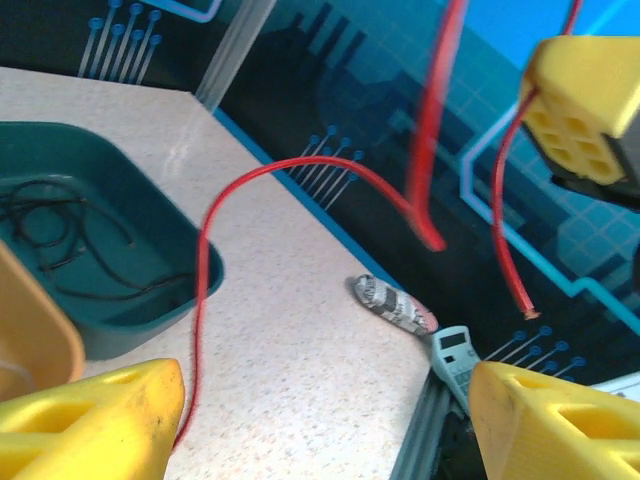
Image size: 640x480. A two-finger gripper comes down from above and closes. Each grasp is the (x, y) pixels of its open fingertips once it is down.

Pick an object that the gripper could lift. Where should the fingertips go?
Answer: [[230, 177], [249, 196]]

